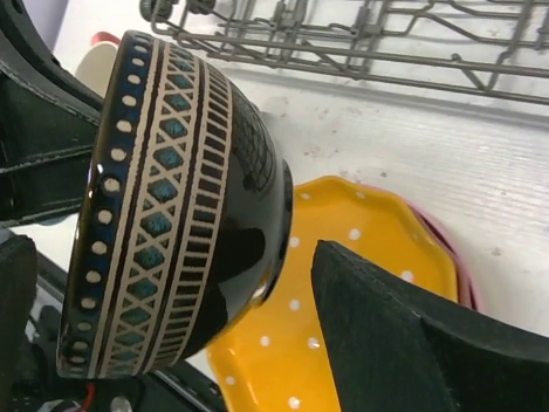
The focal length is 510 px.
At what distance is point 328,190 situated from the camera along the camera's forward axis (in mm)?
372

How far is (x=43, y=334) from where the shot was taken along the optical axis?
592 mm

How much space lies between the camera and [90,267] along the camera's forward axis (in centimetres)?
11.4

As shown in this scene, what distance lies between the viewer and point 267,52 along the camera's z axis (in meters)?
0.48

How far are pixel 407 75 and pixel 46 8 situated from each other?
0.55 meters

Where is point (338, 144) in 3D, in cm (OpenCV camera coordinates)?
(5.1, -5.1, 43.5)

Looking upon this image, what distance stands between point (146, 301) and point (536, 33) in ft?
1.13

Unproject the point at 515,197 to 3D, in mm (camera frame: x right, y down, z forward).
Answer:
(155, -6, 363)

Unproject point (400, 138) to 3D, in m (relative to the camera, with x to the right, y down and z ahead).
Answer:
(0.094, -0.052, 0.408)

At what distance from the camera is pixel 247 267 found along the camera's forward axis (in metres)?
0.14

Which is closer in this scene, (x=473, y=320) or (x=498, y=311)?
(x=473, y=320)

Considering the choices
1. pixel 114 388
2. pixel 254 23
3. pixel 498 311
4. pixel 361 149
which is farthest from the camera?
pixel 114 388

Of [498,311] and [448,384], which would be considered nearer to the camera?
[448,384]

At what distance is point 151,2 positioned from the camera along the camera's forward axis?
0.45 m

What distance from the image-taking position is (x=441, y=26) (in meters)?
0.40

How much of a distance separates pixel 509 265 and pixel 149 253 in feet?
0.99

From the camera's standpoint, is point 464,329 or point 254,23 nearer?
point 464,329

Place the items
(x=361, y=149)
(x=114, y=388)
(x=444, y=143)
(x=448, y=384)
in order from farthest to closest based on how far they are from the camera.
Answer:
(x=114, y=388), (x=361, y=149), (x=444, y=143), (x=448, y=384)

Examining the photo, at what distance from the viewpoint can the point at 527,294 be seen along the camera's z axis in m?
0.35

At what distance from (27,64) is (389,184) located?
0.944 feet

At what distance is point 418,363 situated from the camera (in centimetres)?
9.1

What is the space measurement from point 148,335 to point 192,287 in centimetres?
1.7

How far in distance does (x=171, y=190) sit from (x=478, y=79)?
0.32 m
